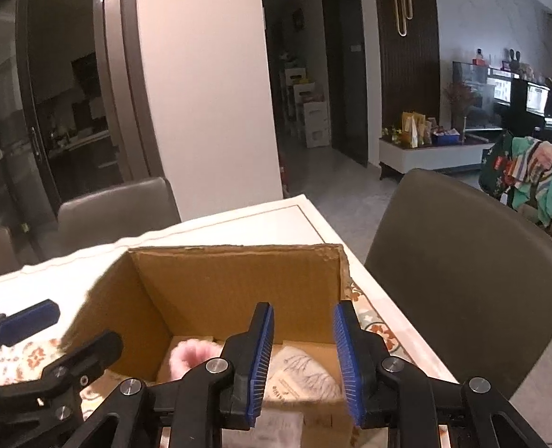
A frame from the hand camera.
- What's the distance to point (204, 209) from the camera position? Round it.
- roughly 1.5 meters
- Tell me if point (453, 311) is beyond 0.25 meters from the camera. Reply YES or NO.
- YES
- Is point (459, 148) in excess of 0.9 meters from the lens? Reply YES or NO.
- YES
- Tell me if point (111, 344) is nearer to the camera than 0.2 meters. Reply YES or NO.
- YES
